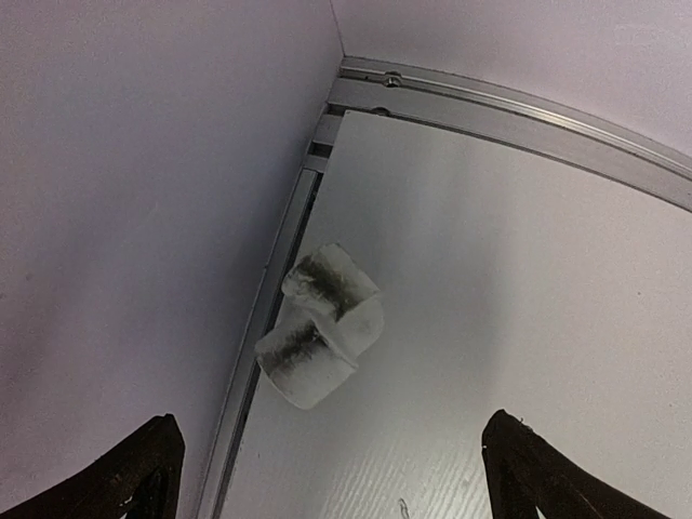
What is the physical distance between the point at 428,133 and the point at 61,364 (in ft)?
0.643

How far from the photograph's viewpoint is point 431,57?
0.209 metres

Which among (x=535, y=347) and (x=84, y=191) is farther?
(x=535, y=347)

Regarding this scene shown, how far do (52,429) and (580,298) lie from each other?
22.7 cm

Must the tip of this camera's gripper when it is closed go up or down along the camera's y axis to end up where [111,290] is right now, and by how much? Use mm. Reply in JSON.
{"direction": "up", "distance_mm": 40}

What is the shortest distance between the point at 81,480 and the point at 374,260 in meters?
0.154

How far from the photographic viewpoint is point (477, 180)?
0.181 meters

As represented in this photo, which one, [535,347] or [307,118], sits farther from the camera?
[307,118]

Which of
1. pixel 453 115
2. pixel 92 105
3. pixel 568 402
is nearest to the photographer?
pixel 92 105

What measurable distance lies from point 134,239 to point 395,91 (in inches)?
6.76

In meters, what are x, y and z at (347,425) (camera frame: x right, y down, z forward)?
(0.005, 0.085, 0.169)

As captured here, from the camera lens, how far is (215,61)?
0.116m

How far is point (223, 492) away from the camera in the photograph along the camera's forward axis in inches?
6.78

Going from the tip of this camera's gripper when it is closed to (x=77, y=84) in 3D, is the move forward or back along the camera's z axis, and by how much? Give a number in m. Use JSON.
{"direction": "back", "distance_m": 0.025}

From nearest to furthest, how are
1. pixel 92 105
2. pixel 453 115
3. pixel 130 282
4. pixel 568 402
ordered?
pixel 92 105 < pixel 130 282 < pixel 568 402 < pixel 453 115

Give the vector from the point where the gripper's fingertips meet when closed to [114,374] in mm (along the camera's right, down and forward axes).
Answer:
(-75, -11, 10)

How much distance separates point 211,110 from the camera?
0.404 feet

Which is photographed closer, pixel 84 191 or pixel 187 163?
pixel 84 191

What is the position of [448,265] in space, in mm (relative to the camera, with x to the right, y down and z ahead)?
(55, 6, 176)

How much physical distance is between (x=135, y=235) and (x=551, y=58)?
0.227 metres

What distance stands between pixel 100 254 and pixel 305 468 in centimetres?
14.5

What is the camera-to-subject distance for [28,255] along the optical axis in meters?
0.069

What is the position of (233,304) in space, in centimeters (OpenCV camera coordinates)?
(-5.0, 2.5, 17.2)

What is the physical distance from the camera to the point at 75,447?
89 millimetres

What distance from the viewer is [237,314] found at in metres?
0.178

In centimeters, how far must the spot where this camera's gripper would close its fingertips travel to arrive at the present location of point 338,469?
9.2

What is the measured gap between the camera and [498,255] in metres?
0.171
